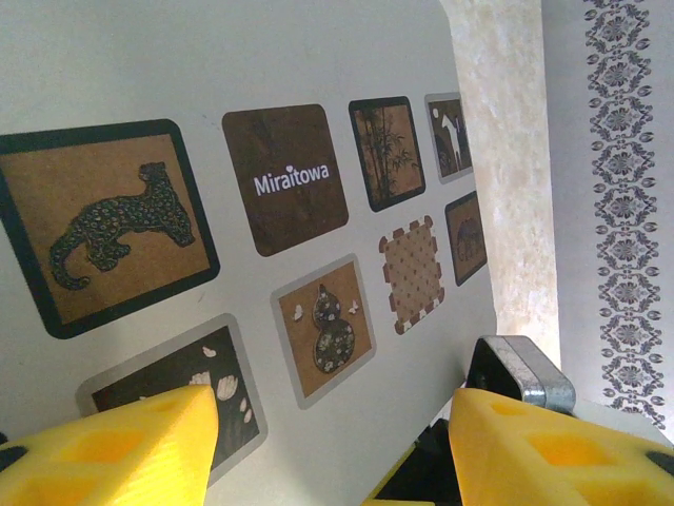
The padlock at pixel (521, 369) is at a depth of 16 cm.
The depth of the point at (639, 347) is 57 cm.
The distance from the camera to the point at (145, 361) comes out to 9 cm.
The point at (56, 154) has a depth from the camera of 8 cm.
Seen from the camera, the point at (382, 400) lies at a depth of 15 cm.
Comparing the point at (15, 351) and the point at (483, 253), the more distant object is the point at (483, 253).
